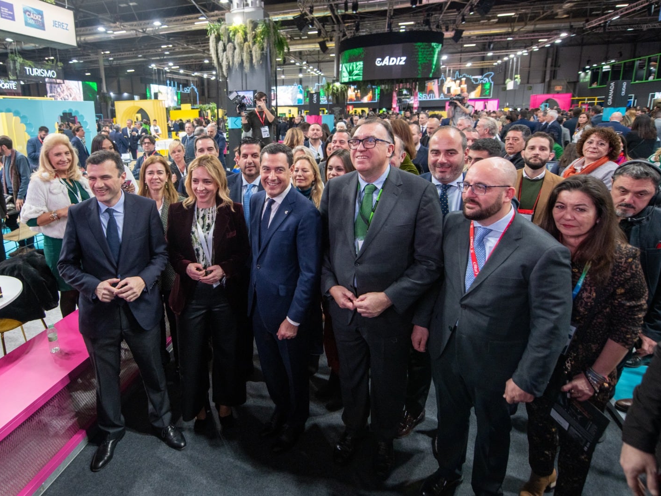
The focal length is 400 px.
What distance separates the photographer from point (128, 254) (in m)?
2.20

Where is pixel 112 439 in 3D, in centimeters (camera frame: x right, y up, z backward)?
(-130, -114, -238)

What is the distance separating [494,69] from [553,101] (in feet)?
42.0

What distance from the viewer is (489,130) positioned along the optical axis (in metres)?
4.80

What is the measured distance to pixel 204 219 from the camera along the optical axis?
7.85ft

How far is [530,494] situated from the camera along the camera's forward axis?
2.09 m

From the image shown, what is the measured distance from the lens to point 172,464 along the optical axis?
2.34 metres

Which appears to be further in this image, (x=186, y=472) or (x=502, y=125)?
(x=502, y=125)

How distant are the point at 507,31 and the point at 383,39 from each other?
9341 mm

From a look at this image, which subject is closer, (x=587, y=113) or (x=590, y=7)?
(x=587, y=113)

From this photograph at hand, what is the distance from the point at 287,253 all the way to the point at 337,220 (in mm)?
333

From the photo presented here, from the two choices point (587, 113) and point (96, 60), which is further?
point (96, 60)

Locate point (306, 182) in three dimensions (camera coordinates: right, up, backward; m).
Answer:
(-0.18, 0.49, -3.02)

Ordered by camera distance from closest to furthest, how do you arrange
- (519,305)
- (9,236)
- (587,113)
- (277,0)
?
(519,305) → (9,236) → (587,113) → (277,0)

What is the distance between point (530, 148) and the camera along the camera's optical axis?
2.99 m

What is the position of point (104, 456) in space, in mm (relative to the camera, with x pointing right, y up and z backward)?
(-1303, -1205, -2305)

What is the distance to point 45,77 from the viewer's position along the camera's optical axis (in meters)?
11.2

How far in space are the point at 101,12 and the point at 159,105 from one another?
386 centimetres

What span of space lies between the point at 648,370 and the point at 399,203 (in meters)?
1.12

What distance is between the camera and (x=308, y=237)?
215 cm

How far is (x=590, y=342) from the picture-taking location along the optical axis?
5.97ft

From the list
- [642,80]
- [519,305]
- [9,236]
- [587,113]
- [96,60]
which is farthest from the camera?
[96,60]

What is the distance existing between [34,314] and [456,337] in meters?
2.94
